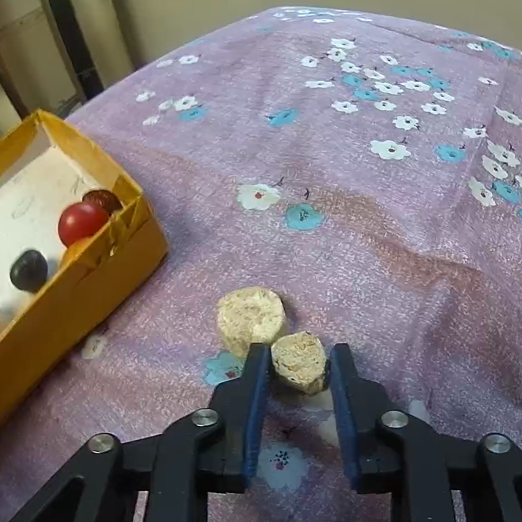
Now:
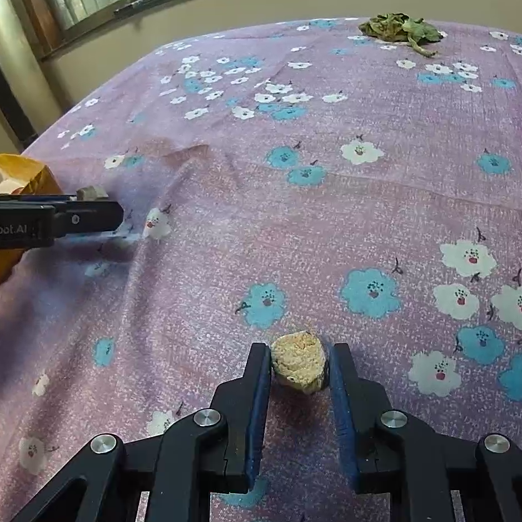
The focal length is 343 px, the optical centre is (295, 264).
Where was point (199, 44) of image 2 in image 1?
[345, 23]
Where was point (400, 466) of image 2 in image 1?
on the gripper
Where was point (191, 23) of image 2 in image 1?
out of view
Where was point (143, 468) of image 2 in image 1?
on the gripper
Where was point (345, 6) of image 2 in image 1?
[468, 16]
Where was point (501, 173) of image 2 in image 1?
out of view
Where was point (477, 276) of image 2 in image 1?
out of view
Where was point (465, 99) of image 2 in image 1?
out of view
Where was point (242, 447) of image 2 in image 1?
on the gripper
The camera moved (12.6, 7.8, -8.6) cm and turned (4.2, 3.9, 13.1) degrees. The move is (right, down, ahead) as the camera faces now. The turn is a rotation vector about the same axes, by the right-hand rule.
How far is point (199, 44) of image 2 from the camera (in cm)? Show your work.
Same point in image 1: (345, 23)
Lens distortion: too large to triangulate
Depth: about 44.7 cm
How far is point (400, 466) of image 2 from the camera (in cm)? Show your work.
Same point in image 1: it moves with the camera, so can't triangulate
Depth: about 6.1 cm
